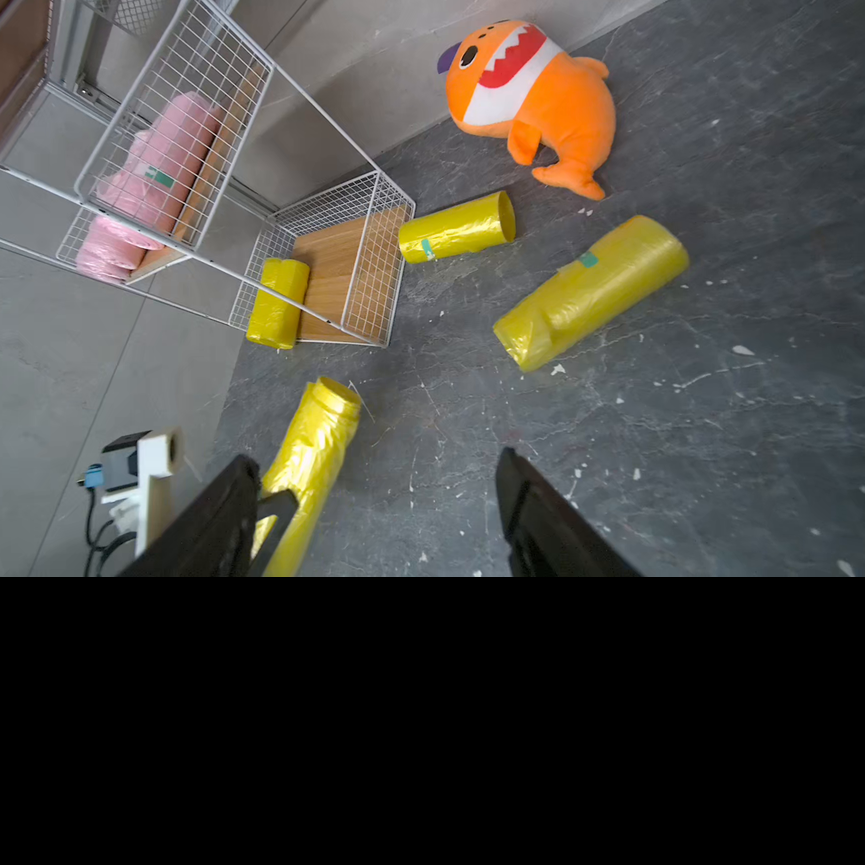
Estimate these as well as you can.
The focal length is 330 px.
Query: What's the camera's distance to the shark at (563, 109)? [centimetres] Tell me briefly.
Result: The camera is separated from the shark at (563, 109) by 31.4 cm.
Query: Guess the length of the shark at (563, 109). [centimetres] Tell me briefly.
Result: The longest measurement of the shark at (563, 109) is around 19.1 cm.
